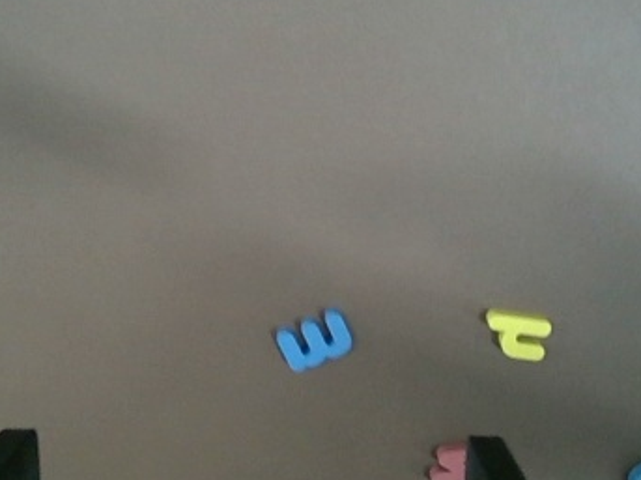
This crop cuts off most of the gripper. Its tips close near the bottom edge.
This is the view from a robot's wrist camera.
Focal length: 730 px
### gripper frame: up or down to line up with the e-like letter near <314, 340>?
It's down in the gripper's frame.

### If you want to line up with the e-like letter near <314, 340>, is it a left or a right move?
I'd say right.

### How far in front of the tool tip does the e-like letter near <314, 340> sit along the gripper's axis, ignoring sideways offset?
That'd be 0.220 meters.

